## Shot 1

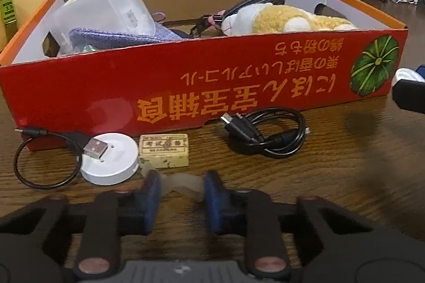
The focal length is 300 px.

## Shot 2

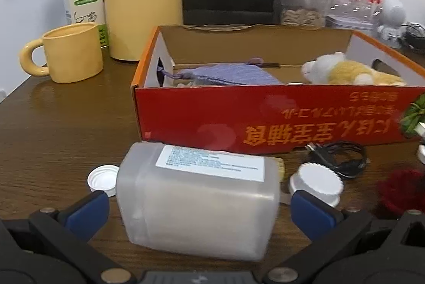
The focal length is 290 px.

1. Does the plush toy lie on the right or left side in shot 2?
right
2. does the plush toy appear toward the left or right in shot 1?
right
